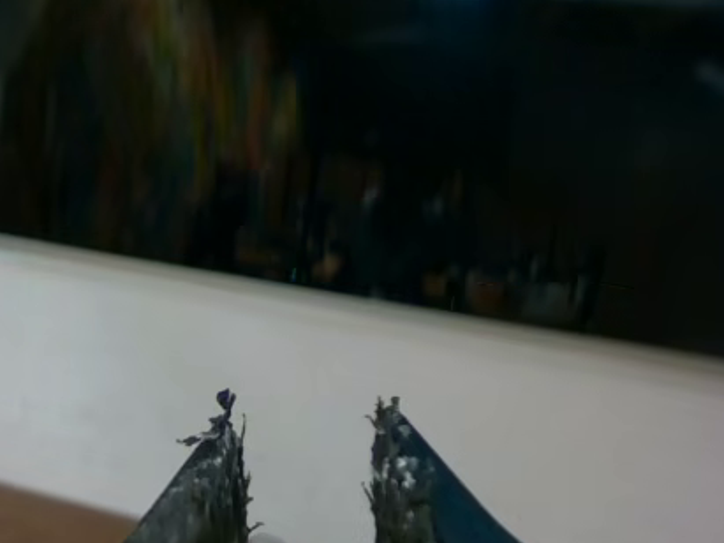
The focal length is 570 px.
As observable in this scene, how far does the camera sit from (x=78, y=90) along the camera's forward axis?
0.790m

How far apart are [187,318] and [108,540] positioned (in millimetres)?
329

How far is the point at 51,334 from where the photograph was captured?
787 millimetres

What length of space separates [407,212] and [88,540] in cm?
63.1

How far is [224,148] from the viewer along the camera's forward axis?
79.2cm

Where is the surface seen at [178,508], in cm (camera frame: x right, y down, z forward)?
(-2.2, 2.9, 6.8)

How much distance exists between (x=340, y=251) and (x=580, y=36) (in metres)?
0.408

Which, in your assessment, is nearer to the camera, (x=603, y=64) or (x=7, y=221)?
(x=603, y=64)

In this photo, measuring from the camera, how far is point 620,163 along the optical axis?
2.522 feet

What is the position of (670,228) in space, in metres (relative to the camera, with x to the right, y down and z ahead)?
(0.388, -0.056, 0.777)

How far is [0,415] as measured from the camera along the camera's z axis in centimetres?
80.9

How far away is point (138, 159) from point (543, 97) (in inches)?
22.10

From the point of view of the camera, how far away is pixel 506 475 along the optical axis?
2.583ft

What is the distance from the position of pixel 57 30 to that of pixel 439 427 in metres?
0.782

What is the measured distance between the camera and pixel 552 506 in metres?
0.791

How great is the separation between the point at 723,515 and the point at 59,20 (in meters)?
1.116

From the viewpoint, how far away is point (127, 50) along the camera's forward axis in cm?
77.8

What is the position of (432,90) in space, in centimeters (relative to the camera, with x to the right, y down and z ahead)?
(9.1, -23.9, 76.7)

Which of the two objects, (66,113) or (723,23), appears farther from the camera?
(66,113)

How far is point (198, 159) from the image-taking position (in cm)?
79.6
